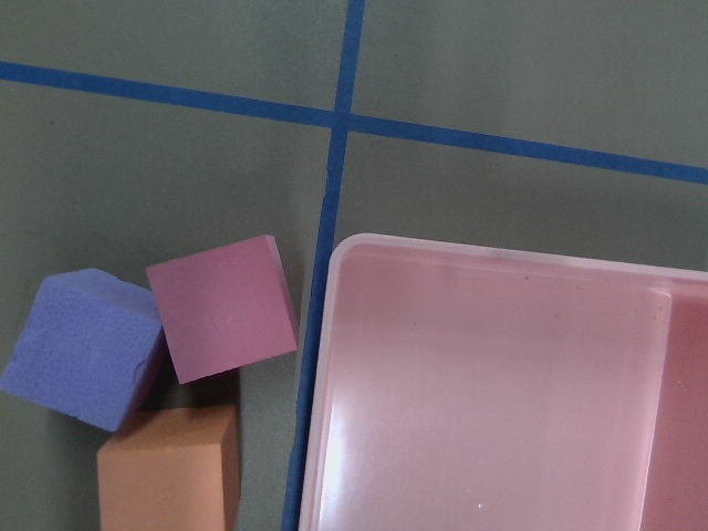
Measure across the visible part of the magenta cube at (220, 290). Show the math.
Real size ≈ 5.9 cm
Edge pixels: (209, 250), (241, 365)
Size in the image = √((241 - 209)² + (365 - 250)²) = 119 px
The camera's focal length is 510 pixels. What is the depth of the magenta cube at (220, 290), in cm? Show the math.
Distance = focal length · real size / size in the image = 510 · 5.9 / 119 = 25.3 cm
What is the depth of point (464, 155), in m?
0.315
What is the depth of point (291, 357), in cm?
31.3
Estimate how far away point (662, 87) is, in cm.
32.4
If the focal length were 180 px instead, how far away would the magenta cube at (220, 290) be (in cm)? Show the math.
Distance = focal length · real size / size in the image = 180 · 5.9 / 119 = 8.9 cm
